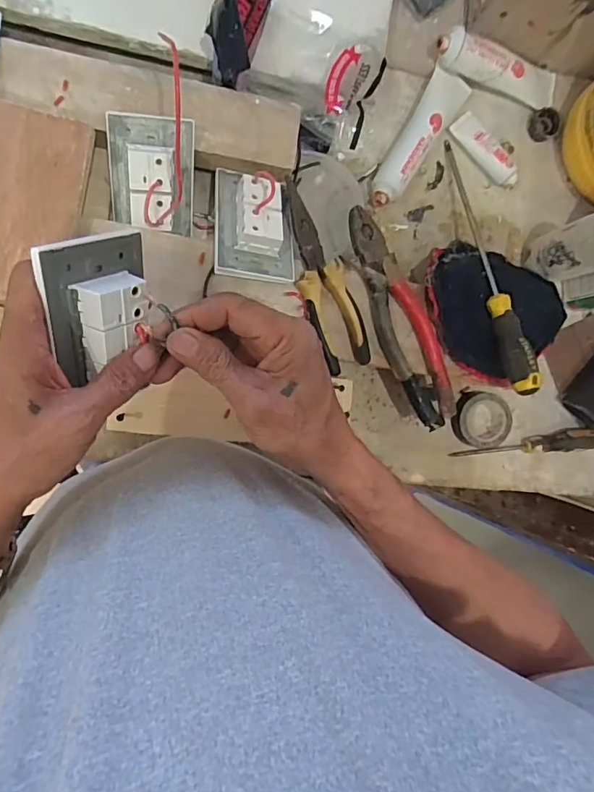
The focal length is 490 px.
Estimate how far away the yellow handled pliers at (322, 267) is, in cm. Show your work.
Opposite edges: (286, 181), (366, 365)
Real size parallel to the image plane: about 19.5 cm
Size in the image = sqrt((366 - 286)^2 + (365 - 181)^2) = 201 px
Distance from the camera = focal length * real size / size in the image = 490 * 19.5 / 201 = 47.5 cm
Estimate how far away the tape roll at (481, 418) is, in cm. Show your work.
Opposite edges: (451, 420), (512, 420)
Real size parallel to the image plane: about 7.1 cm
Size in the image = 512 - 451 = 61 px
Distance from the camera = focal length * real size / size in the image = 490 * 7.1 / 61 = 57.0 cm
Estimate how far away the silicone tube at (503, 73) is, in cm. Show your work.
Opposite edges: (437, 42), (553, 98)
Real size parallel to the image plane: about 14.3 cm
Size in the image = sqrt((553 - 437)^2 + (98 - 42)^2) = 129 px
Distance from the camera = focal length * real size / size in the image = 490 * 14.3 / 129 = 54.3 cm
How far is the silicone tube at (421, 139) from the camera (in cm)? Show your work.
Opposite edges: (454, 75), (379, 207)
Real size parallel to the image plane: about 16.8 cm
Size in the image = sqrt((454 - 379)^2 + (207 - 75)^2) = 152 px
Distance from the camera = focal length * real size / size in the image = 490 * 16.8 / 152 = 54.2 cm
